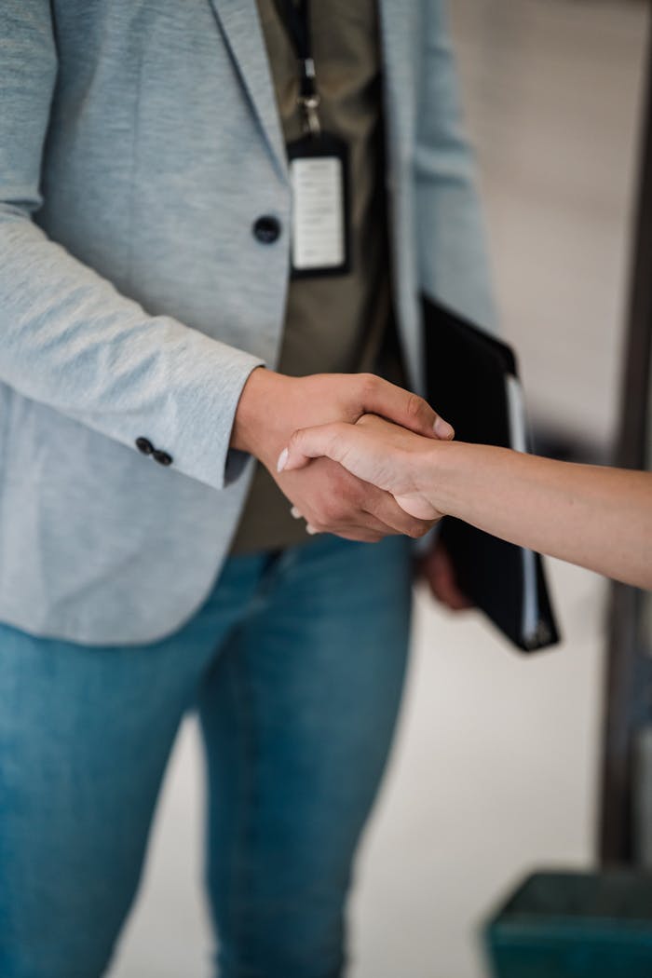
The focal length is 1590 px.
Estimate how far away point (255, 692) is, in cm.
149.7
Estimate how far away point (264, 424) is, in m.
1.166
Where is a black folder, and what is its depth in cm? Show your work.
Pixel: (487, 421)
Edge pixels: (449, 309), (522, 649)
Size in the image = √((522 − 449)² + (649 − 309)²) = 348 px
Actual size ≈ 29.9 cm
Distance = focal length × actual size ÷ size in the image = 1590 × 29.9 ÷ 348 = 136.6 cm
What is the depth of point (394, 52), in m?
1.330
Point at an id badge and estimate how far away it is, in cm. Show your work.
Pixel: (319, 207)
Edge pixels: (319, 135), (320, 275)
Size in the image = √((320 − 319)² + (275 − 135)²) = 140 px
Actual size ≈ 11.5 cm
Distance = focal length × actual size ÷ size in the image = 1590 × 11.5 ÷ 140 = 130.6 cm
